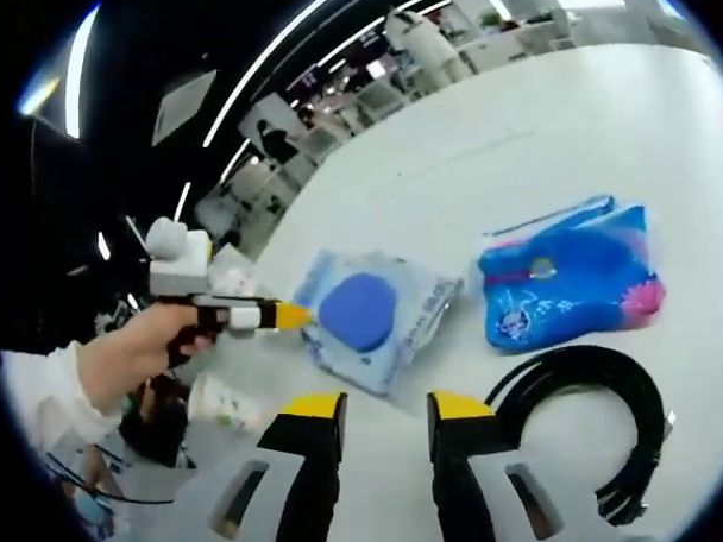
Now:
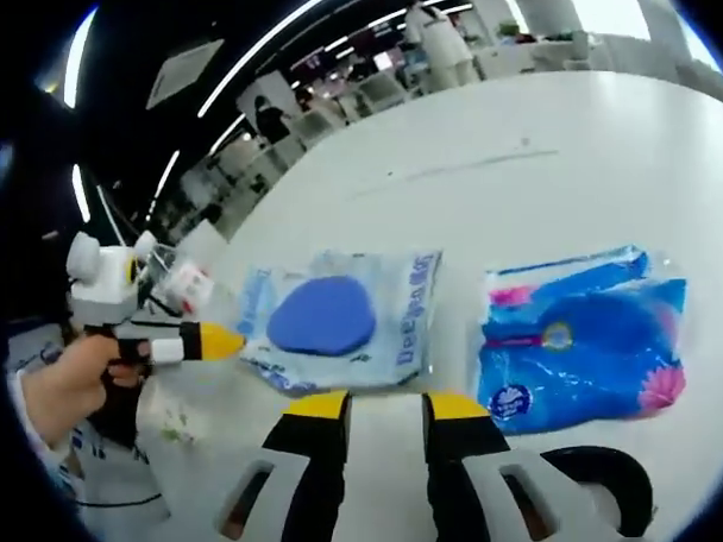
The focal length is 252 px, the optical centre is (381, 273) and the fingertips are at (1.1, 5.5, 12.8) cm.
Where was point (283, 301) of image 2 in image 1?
[332, 290]
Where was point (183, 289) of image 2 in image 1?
[231, 290]
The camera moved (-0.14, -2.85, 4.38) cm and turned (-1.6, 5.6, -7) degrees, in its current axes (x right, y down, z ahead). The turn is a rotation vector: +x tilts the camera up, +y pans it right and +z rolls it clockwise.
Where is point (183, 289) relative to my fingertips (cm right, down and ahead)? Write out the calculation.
Match in image 1: (231, 290)
Lens distortion: too large to triangulate
Depth: about 22.2 cm
Right of the camera: about -22.7 cm
Down from the camera: about 1.8 cm
Offset = (right, down, depth) - fingertips = (-22.7, 1.8, 22.2) - (1.1, 5.5, 12.8) = (-23.8, -3.7, 9.4) cm
Would the fingertips close on that exact spot? no
